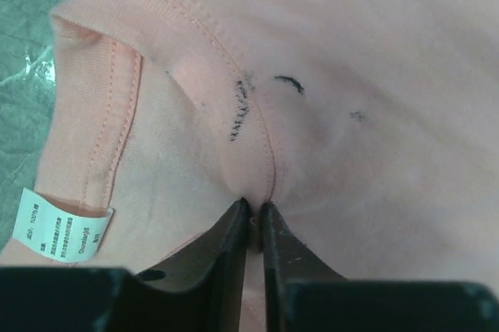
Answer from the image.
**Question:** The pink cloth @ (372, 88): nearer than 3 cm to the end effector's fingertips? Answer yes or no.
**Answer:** No.

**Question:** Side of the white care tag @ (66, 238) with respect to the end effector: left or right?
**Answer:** Left.

